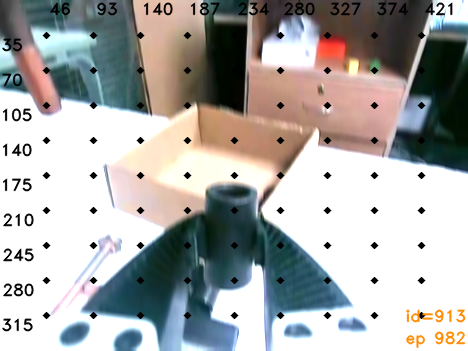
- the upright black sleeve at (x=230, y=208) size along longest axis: 4 cm
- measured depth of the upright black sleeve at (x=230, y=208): 12 cm
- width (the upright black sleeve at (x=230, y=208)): 2 cm
